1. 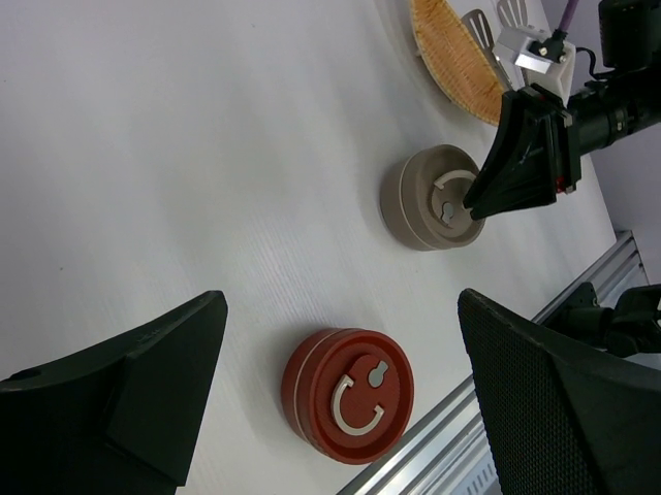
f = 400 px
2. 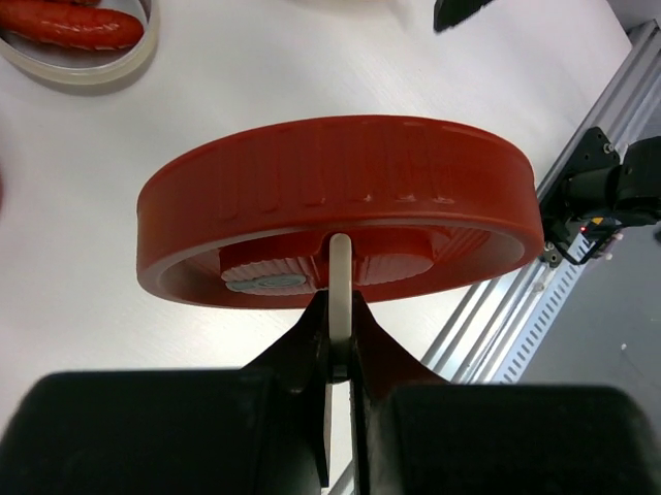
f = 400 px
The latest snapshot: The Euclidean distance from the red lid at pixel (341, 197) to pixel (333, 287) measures 1.3 inches.
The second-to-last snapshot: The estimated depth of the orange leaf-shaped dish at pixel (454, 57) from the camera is 21.7 inches.
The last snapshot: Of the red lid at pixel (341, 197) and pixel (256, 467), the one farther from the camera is the red lid at pixel (341, 197).
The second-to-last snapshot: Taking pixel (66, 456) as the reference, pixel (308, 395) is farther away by 10.4 inches.
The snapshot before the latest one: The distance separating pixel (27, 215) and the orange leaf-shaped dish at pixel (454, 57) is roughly 20.6 inches.
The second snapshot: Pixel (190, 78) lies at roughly 13.5 inches from the camera.
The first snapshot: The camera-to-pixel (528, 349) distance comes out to 3.6 inches.
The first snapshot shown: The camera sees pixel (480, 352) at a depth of 5.0 inches.
